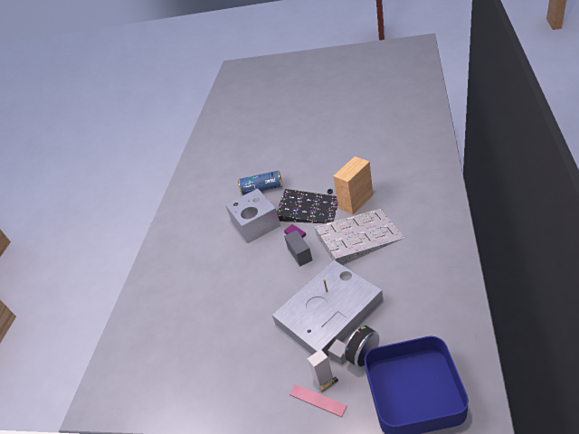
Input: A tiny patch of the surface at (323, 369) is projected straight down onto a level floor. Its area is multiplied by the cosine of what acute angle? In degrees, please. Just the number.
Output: 90
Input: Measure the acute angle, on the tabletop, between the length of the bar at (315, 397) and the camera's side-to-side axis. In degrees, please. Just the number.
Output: 28
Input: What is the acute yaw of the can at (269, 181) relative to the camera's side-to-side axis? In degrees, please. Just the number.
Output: 5
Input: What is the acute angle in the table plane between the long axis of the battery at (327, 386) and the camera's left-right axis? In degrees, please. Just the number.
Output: 33
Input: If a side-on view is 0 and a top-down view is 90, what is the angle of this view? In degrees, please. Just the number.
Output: 42
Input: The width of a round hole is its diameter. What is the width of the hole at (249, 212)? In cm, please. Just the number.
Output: 5.0
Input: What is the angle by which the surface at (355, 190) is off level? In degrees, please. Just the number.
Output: 90
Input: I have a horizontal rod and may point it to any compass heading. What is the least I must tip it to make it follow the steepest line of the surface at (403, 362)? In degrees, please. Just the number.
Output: 0
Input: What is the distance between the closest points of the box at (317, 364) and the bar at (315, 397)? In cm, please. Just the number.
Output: 1.8
